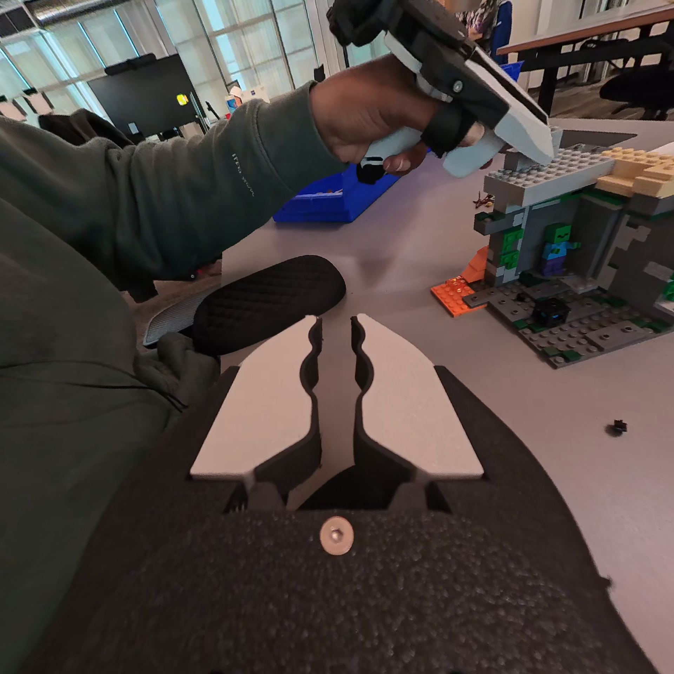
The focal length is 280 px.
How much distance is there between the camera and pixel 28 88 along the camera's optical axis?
429.0cm

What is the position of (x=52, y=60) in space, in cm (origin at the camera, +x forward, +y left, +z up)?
(439.9, 442.7, 430.1)

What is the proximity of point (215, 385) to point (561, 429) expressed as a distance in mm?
195

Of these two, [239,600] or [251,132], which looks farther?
[251,132]

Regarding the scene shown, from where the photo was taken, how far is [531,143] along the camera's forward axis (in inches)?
7.69

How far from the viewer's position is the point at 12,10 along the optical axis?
396.1cm

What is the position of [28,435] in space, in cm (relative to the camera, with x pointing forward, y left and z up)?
(15.8, 17.2, -5.5)

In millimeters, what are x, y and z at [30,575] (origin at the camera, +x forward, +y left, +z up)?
(132, 143, -111)

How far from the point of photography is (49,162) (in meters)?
0.26

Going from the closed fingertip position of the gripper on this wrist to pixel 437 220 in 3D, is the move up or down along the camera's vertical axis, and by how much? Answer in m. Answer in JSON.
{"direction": "up", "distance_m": 0.157}

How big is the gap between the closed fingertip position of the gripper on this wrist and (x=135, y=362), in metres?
0.20

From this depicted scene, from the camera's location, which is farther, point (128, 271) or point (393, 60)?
point (128, 271)

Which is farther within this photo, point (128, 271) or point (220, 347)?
point (128, 271)

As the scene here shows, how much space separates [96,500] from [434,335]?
257 millimetres

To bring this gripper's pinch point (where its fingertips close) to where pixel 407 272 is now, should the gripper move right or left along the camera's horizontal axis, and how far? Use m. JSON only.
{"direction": "right", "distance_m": 0.082}

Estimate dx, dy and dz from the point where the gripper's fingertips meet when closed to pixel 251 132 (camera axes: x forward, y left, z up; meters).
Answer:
(0.102, 0.075, 0.169)

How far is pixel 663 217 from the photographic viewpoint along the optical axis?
178 mm

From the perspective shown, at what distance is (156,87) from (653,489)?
6190 millimetres

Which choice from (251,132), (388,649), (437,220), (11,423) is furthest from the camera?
(437,220)

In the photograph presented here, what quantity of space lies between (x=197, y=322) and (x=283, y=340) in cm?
26.4

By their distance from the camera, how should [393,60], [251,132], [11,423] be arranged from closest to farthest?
[11,423] < [393,60] < [251,132]

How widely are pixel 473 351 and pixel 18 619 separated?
292 millimetres

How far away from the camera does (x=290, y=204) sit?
1.618 feet

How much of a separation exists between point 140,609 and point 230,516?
1.6 cm

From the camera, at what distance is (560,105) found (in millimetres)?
3246

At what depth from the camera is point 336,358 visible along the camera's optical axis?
257 mm

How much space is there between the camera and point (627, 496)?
140mm
